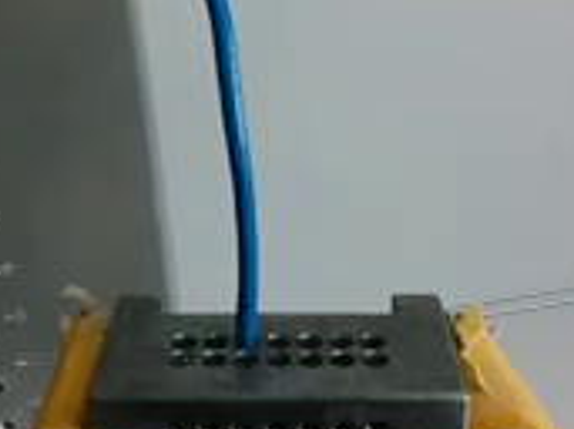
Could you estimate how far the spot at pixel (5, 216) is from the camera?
29.3cm
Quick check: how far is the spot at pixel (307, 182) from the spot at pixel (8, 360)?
87.1cm
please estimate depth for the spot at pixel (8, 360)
32.9cm
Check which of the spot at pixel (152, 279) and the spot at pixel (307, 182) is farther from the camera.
the spot at pixel (307, 182)
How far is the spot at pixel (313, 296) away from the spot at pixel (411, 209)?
17.1cm
